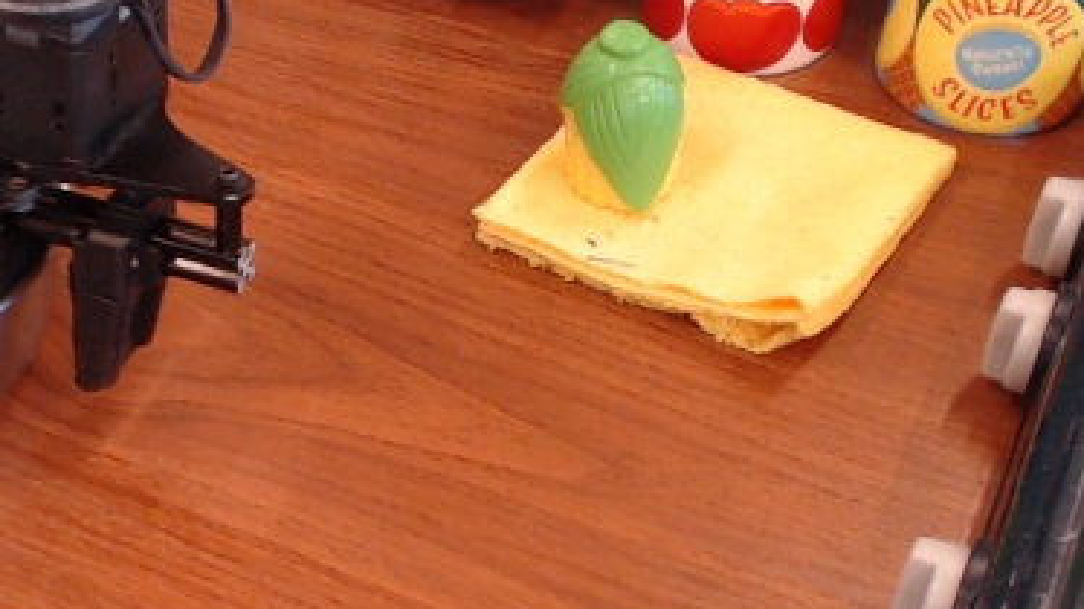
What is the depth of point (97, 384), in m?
0.445
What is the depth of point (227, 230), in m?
0.414
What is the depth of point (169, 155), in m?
0.417
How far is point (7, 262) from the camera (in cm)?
44.6
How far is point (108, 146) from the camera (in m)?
0.418
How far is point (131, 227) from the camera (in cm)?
41.7
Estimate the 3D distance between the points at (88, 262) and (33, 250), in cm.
4.2
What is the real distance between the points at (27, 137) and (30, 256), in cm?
5.4
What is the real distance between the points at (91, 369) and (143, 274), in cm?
3.2
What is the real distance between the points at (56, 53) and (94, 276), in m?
0.057
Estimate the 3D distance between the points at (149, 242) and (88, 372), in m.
0.042
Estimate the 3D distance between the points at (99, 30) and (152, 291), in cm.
7.8
